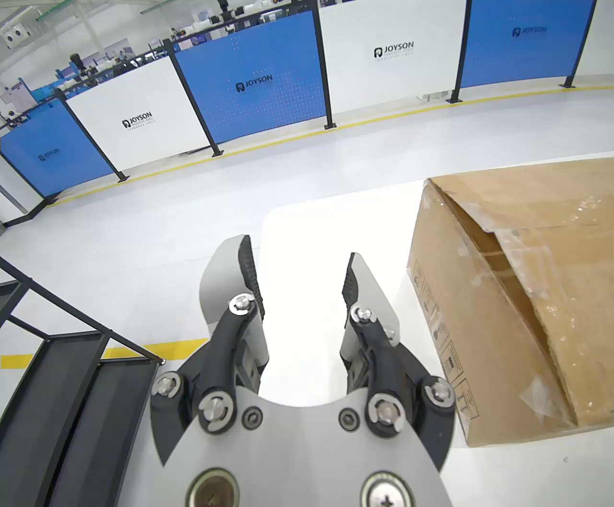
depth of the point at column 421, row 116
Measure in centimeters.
roughly 240.2cm
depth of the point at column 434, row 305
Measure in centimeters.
roughly 27.2cm
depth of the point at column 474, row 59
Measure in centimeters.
roughly 216.1cm
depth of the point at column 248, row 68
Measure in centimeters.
roughly 222.5cm
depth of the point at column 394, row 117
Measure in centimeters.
roughly 250.7cm
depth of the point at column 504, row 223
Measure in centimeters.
roughly 16.2cm
